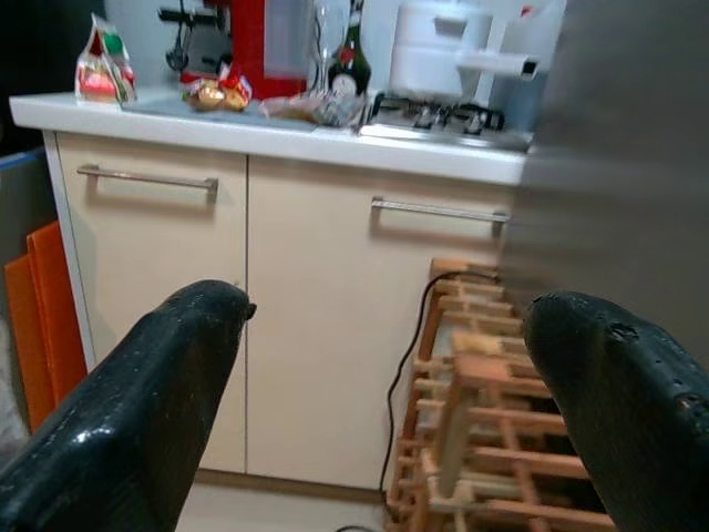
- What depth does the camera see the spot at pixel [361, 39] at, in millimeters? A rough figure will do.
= 1073
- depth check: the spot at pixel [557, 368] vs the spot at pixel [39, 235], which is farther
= spot at pixel [39, 235]
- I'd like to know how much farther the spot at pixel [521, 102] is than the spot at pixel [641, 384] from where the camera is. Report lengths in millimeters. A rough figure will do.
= 823
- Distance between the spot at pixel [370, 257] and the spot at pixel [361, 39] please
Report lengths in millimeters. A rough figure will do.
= 644
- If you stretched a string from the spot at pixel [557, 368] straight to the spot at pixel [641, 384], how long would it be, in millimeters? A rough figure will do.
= 26
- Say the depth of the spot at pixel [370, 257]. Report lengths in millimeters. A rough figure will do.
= 701
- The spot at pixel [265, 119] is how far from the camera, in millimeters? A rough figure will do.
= 685
